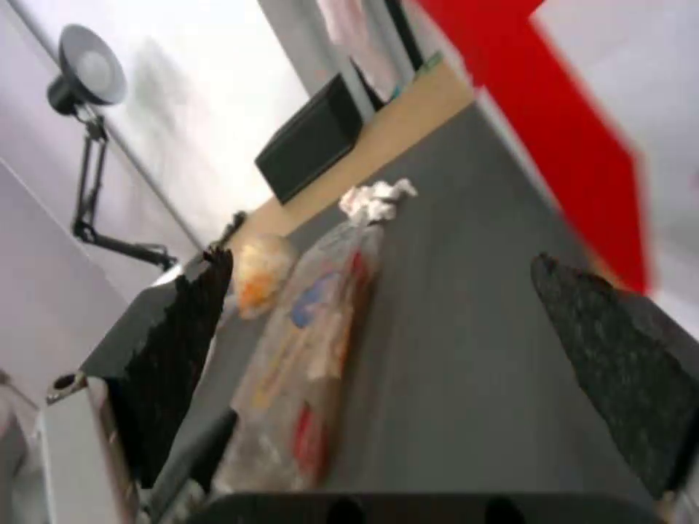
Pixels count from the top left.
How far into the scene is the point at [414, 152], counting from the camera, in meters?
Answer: 0.492 m.
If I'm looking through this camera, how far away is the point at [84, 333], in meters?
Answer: 1.095 m.
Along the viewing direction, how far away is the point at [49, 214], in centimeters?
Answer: 113.4 cm.
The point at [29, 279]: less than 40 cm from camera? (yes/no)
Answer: No.
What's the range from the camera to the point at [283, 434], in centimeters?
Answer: 24.1 cm.
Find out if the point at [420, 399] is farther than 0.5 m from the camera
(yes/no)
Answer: No.
